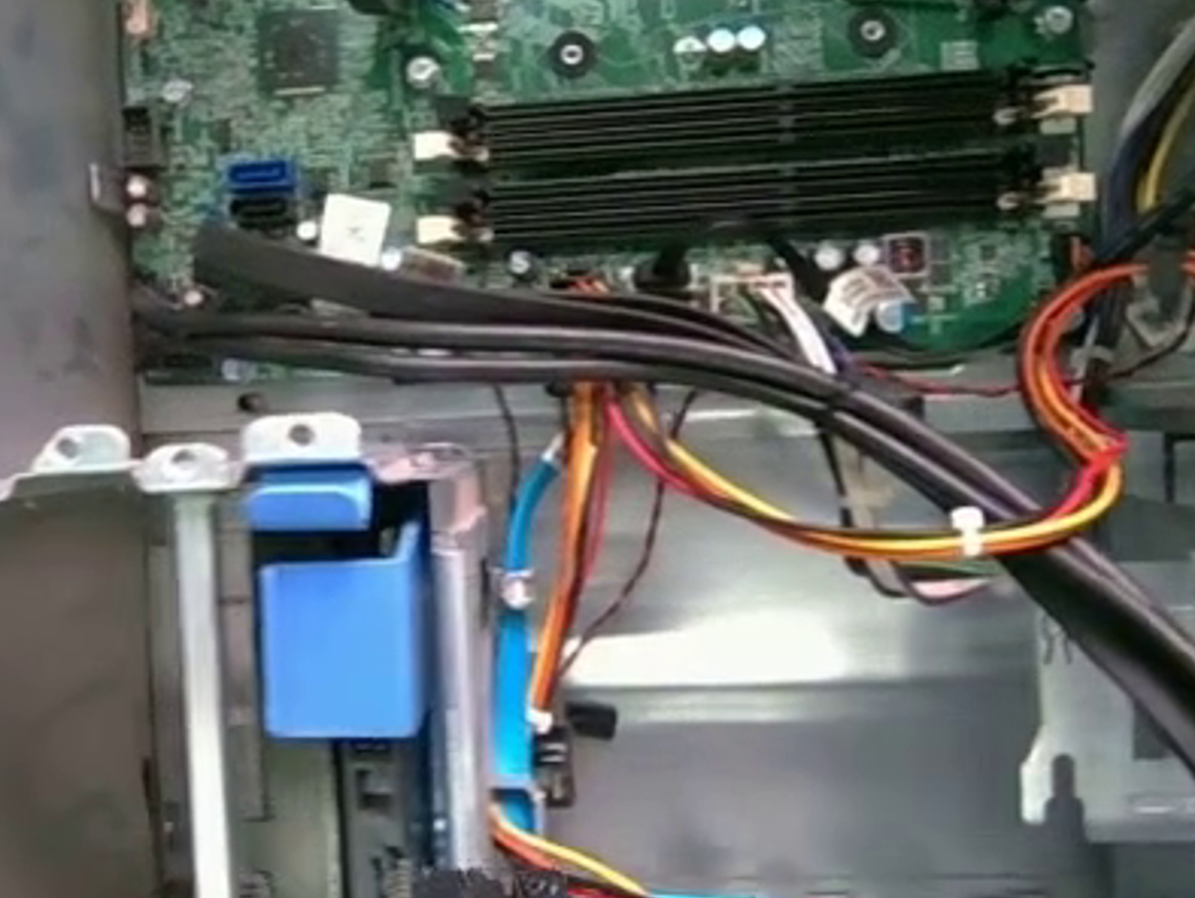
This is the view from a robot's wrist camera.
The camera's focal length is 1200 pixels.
Tell me if the small chip @ (295, 37) would slide into a 0.05 m opening without touching the sides. -> yes
Please report the distance between the lens and the small chip @ (295, 37). -> 0.318 m
